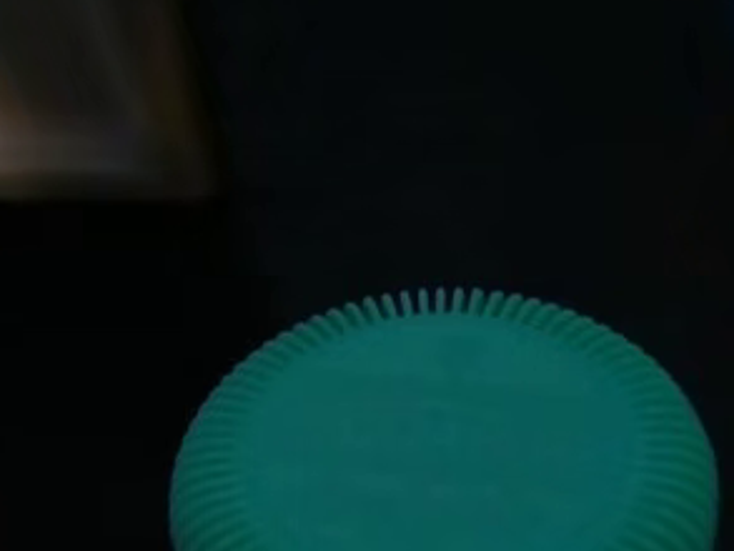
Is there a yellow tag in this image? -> no
